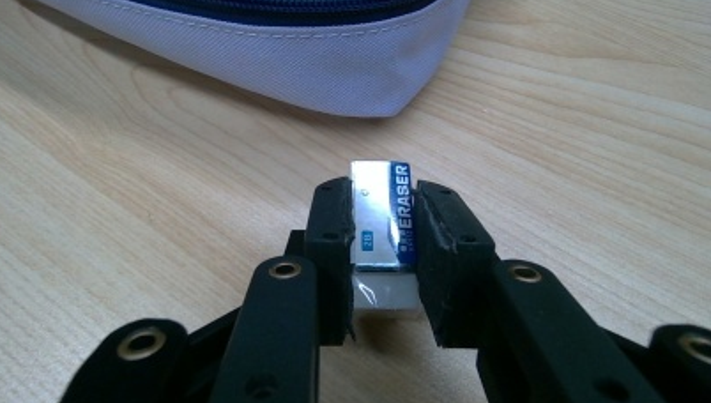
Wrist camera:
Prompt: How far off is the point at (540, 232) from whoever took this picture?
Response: approximately 123 mm

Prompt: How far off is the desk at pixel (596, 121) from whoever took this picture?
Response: approximately 148 mm

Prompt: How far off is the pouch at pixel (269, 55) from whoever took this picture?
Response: approximately 109 mm

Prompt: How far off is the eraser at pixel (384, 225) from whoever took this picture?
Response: approximately 96 mm

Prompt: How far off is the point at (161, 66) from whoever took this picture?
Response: approximately 157 mm

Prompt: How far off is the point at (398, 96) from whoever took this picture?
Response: approximately 126 mm

